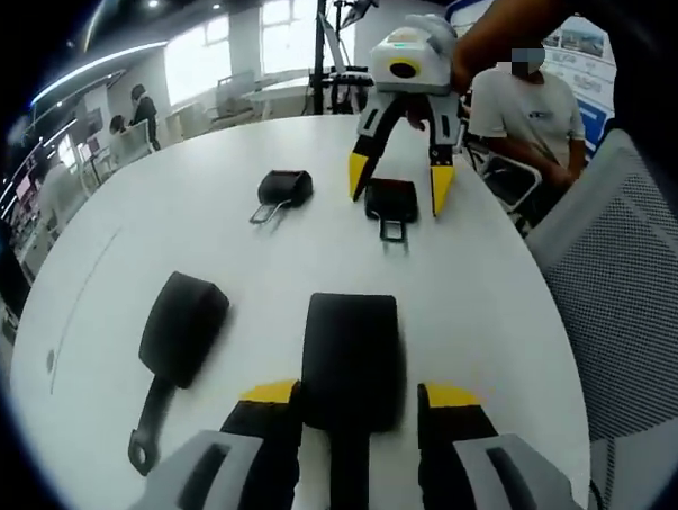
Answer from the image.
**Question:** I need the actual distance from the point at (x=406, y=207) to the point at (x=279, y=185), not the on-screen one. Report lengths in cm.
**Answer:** 12.9 cm

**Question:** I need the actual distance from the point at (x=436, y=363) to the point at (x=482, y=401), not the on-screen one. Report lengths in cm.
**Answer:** 4.1 cm

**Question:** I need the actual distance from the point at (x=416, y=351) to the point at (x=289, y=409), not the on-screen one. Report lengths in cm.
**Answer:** 8.8 cm

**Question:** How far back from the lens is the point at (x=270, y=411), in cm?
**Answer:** 7.3 cm

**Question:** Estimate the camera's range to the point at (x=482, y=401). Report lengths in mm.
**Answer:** 105 mm

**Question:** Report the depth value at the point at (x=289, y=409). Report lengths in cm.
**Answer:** 7.9 cm

